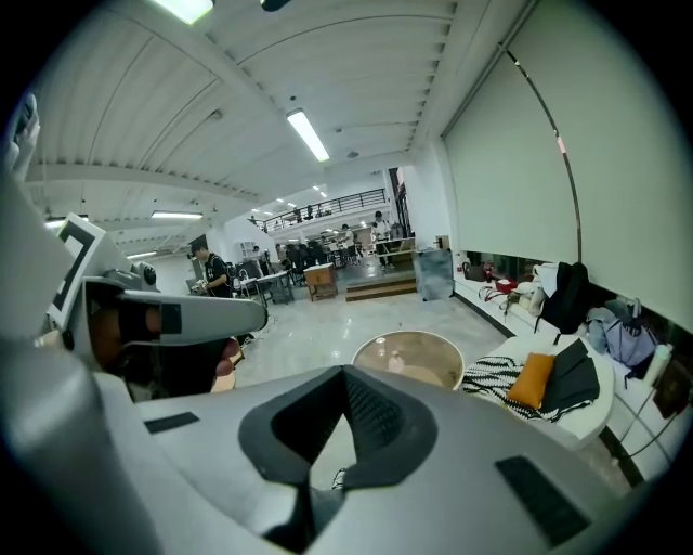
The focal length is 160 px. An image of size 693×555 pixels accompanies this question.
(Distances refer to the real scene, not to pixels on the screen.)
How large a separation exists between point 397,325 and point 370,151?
322.6 centimetres

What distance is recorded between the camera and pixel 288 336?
2.214 meters

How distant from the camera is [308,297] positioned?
3968mm

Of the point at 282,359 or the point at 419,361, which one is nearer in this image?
the point at 419,361

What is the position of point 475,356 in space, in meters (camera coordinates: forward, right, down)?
(1.152, 1.124, 0.634)

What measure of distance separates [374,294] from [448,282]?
135.4 centimetres

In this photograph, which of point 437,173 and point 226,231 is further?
point 226,231

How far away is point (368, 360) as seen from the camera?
3.150 feet

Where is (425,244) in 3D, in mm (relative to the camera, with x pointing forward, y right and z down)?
(3392, 1716, -876)

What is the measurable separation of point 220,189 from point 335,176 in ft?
7.670

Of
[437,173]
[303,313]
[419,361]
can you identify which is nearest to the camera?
[419,361]

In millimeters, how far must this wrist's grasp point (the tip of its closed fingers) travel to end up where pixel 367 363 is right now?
951

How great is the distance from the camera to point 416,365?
3.356ft

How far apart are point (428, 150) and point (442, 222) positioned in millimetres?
1270

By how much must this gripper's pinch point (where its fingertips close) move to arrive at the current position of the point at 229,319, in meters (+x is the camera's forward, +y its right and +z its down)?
(-0.008, -0.076, -0.028)

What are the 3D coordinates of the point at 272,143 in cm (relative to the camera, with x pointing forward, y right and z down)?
(185.8, -111.7, -207.6)

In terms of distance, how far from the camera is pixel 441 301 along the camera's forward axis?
2339mm

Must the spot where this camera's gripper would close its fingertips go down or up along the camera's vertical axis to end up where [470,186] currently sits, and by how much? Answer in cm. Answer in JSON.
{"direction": "up", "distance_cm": 130.2}

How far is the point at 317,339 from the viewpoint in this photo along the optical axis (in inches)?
79.25

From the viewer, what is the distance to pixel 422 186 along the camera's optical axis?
110.41 inches

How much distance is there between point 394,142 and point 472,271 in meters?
2.664

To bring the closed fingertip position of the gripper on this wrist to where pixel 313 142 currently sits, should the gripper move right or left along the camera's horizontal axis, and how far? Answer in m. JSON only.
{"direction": "left", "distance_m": 0.431}

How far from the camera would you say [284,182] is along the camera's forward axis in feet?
10.547

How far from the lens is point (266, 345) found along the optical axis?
2045mm

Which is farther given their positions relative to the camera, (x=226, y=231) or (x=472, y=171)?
(x=226, y=231)

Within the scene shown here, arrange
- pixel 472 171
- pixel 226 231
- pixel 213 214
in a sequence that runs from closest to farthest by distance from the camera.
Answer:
pixel 472 171
pixel 213 214
pixel 226 231

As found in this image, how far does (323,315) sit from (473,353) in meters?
2.174
